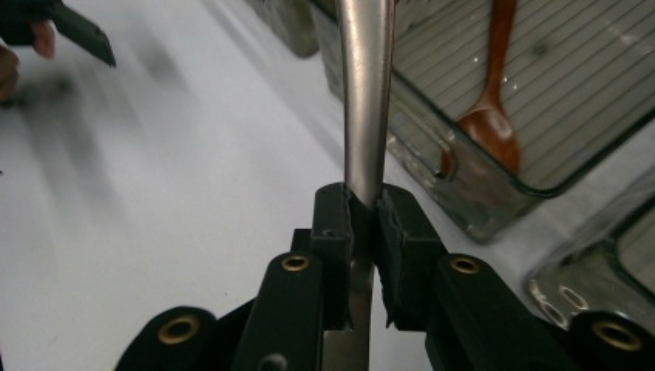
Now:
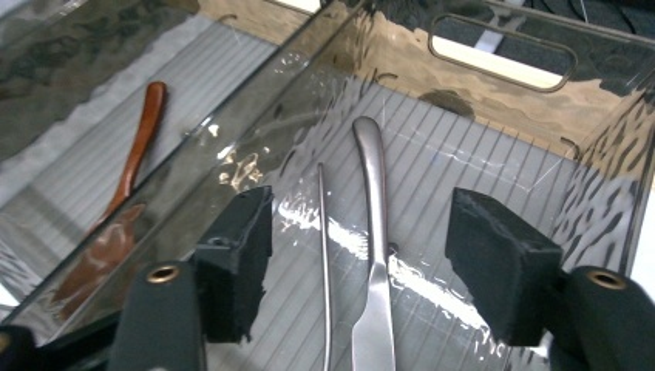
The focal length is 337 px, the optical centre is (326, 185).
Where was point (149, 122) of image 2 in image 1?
[504, 24]
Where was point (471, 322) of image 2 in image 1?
out of view
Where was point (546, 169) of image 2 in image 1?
out of view
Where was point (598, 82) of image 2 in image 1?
out of view
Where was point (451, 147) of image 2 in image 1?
out of view
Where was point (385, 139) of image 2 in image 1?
out of view
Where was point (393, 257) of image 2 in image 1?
out of view
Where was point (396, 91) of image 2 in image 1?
out of view
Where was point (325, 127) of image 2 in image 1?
out of view
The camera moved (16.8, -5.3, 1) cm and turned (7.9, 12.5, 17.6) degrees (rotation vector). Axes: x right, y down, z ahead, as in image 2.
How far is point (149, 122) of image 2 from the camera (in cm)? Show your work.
Match in image 1: (504, 24)
Lens distortion: small
With the camera's turn undone = (504, 24) rotated by (-7.9, -12.5, -17.6) degrees = (370, 57)
Parallax in x = 370 - 149 = 221 px
Pixels from centre = 370 - 326 = 44 px
Depth = (focal length × move right - pixels from centre × move ahead) / parallax = (337 × 16.8 - 44 × 1) / 221 = (5661.6 - 44) / 221 = 5617.6 / 221 = 25.4 cm
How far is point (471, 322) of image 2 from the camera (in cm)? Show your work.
Match in image 1: out of view, so can't triangulate
Estimated depth ≈ 17.3 cm
